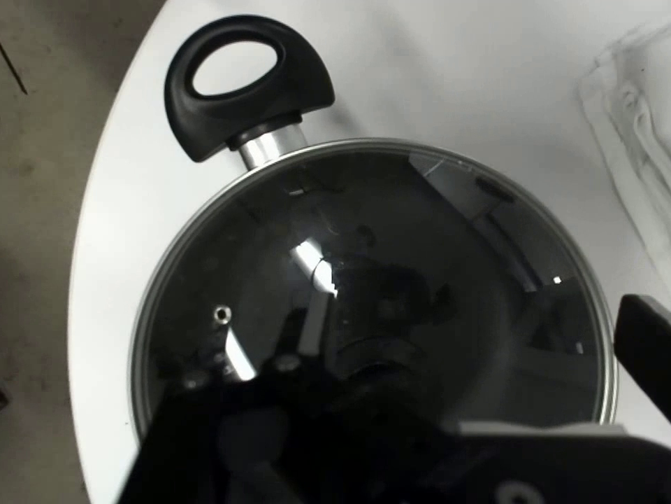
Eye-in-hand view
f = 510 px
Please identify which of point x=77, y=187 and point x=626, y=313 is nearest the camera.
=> point x=626, y=313
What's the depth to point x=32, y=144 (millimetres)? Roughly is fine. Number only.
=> 1140
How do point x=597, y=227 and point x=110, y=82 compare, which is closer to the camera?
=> point x=597, y=227
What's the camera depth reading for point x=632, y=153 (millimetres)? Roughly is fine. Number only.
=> 329
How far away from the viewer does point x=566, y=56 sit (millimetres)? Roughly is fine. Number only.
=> 341
